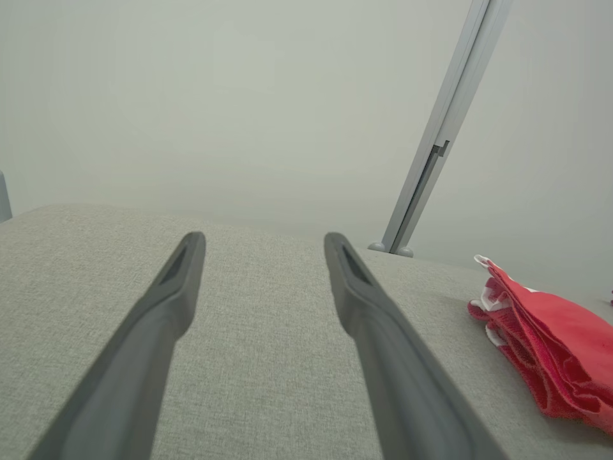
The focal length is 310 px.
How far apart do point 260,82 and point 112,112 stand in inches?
13.41

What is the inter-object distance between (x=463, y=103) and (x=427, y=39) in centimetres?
14.6

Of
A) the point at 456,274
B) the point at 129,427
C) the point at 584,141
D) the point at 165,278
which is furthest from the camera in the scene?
the point at 584,141

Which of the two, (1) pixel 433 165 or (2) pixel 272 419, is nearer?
(2) pixel 272 419

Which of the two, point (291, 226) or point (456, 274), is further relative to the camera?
point (291, 226)

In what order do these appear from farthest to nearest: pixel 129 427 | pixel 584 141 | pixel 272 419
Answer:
pixel 584 141 > pixel 272 419 > pixel 129 427

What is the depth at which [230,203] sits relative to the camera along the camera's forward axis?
0.74m

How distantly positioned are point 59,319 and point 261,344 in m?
0.17

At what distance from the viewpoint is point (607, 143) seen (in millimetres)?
687

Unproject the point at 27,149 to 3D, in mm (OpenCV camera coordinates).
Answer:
(-677, -196, 676)

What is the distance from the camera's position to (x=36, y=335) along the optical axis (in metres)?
0.22

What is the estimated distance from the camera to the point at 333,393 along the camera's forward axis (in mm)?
237

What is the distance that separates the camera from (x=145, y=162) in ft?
2.27

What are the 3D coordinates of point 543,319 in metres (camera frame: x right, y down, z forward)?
(0.201, 0.076, 0.284)

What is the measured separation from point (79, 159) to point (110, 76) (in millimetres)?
217

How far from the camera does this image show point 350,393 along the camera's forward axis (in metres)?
0.24

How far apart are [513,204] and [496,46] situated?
339 mm

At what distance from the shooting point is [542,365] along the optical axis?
25.1 cm

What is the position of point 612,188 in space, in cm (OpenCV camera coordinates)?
(67.7, -9.1, 73.3)

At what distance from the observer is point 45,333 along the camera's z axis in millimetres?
218

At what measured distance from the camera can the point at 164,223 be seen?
0.42m

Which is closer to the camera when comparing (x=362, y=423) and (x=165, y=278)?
(x=165, y=278)

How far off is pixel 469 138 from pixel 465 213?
175 millimetres
